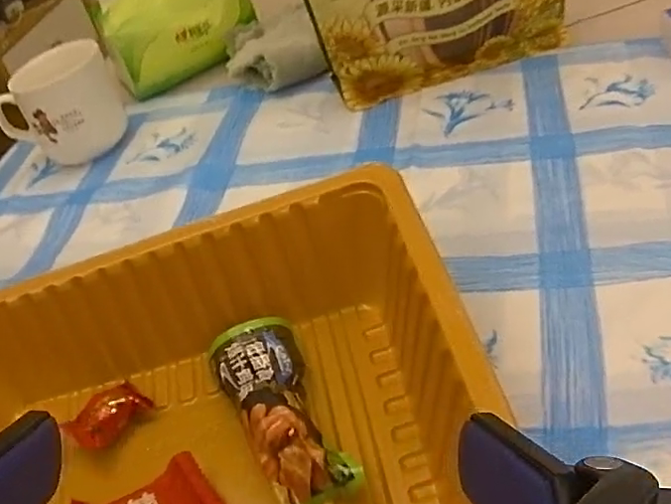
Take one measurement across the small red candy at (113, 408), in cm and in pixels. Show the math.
Actual span ≈ 4.3 cm
Edges: (75, 441), (138, 389)
Span in pixels = √((138 − 75)² + (441 − 389)²) = 82 px
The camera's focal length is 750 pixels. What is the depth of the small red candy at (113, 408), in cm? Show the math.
Depth = focal length × actual span / span in pixels = 750 × 4.3 / 82 = 39.3 cm
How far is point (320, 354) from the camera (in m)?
0.372
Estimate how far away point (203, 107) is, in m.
0.624
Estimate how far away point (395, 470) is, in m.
0.307
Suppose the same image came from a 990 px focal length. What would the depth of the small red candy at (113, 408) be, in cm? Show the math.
Depth = focal length × actual span / span in pixels = 990 × 4.3 / 82 = 51.9 cm
